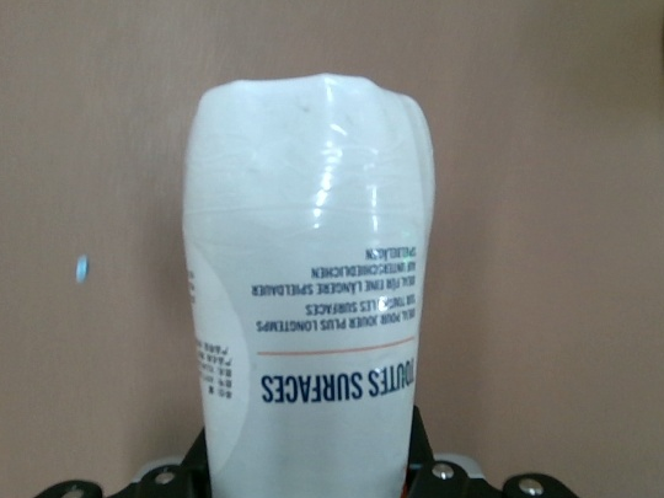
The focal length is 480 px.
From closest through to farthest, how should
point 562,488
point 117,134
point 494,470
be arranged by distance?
point 562,488
point 117,134
point 494,470

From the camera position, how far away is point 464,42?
0.184m

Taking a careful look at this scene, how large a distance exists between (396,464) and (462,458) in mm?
74

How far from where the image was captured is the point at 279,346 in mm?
110

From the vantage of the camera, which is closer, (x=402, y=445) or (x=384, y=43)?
(x=402, y=445)

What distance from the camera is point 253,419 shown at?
0.372 feet

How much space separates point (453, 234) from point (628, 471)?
0.440ft

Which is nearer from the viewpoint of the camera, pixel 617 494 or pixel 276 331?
pixel 276 331

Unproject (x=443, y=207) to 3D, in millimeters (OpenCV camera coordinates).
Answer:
(44, -16, 186)

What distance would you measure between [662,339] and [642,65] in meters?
0.118

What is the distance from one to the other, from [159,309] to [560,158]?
0.168m

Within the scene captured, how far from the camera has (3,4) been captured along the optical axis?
164 mm

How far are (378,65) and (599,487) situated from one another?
201 millimetres

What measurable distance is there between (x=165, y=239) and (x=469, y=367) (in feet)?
0.420

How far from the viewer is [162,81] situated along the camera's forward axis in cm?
17.1

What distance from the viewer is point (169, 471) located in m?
0.117

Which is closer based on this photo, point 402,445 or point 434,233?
point 402,445

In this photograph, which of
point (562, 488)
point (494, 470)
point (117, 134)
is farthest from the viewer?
point (494, 470)

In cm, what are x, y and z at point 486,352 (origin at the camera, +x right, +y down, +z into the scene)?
(6.3, 4.2, 19.1)

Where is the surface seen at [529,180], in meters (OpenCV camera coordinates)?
(0.080, -0.028, 0.190)

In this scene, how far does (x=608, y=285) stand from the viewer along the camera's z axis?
197 mm

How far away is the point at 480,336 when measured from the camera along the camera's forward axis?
0.191 meters

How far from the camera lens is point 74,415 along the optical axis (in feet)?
0.567
